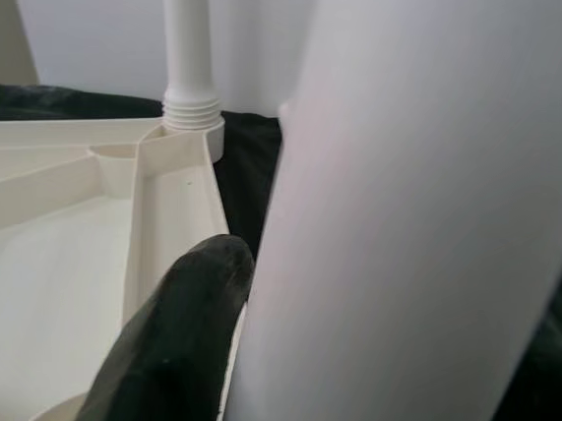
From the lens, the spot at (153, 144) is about 40.0 centimetres away.
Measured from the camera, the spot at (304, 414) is 6.1 centimetres away.
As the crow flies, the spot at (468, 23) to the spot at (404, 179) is 2.3 centimetres.
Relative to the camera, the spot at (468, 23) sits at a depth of 5.2 centimetres.
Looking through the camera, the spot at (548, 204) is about 6.1 centimetres away.
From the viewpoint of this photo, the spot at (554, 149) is 5.9 centimetres away.
